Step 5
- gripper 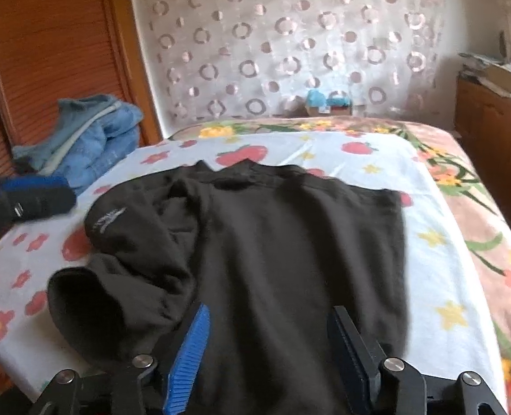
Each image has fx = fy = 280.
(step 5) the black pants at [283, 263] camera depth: 20 cm
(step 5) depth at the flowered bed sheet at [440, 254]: 18 cm
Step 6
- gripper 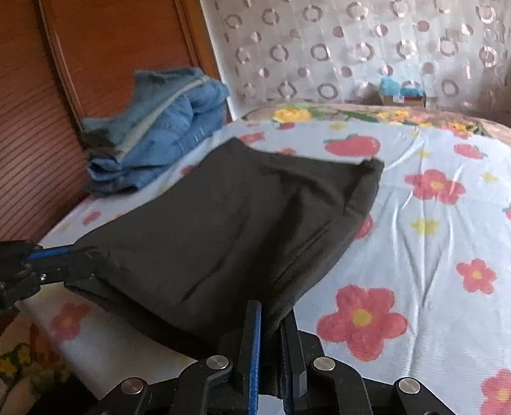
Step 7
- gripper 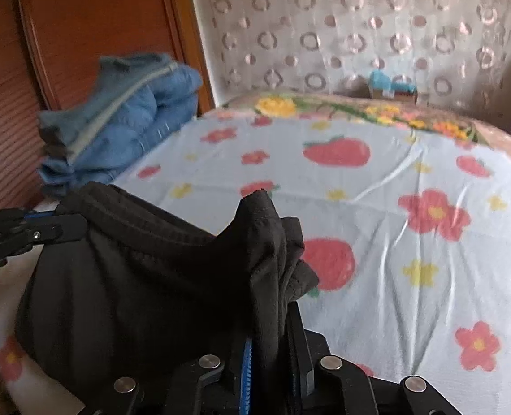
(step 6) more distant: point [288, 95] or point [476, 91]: point [288, 95]
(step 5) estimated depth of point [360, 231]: 21 cm
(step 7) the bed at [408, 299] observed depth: 15 cm
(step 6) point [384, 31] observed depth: 148 cm
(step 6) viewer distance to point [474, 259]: 16 cm
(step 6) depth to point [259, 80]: 213 cm
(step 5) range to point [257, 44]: 180 cm
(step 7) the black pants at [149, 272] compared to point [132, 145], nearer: the black pants at [149, 272]
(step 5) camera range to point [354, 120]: 132 cm
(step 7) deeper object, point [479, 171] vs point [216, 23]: point [216, 23]
